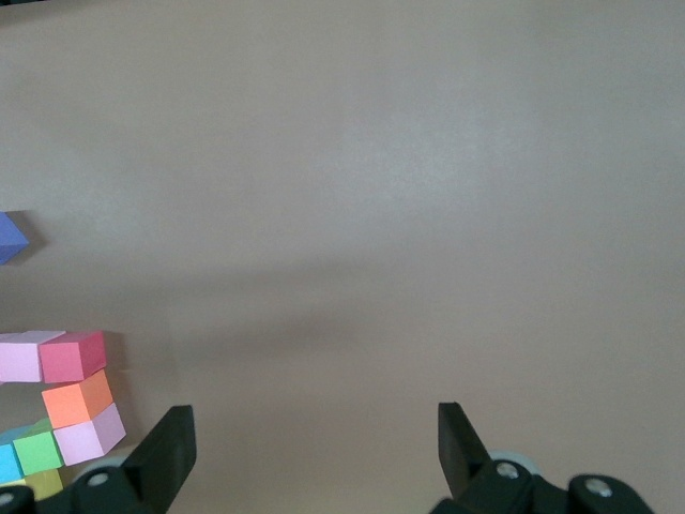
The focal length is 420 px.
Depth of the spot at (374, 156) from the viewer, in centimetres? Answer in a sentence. The spot at (374, 156) lies at roughly 61.3 cm from the camera.
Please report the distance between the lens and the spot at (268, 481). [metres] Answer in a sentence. From where the picture was taken, the spot at (268, 481) is about 0.682 m away.
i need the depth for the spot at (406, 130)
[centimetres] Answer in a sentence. The z-distance from the camera to the spot at (406, 130) is 60.7 cm.
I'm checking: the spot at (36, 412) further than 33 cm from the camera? Yes.
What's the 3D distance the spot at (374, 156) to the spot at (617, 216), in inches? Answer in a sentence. The distance of the spot at (374, 156) from the spot at (617, 216) is about 14.6 in.
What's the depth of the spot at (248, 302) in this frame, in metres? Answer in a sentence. From the lens, the spot at (248, 302) is about 0.646 m away.
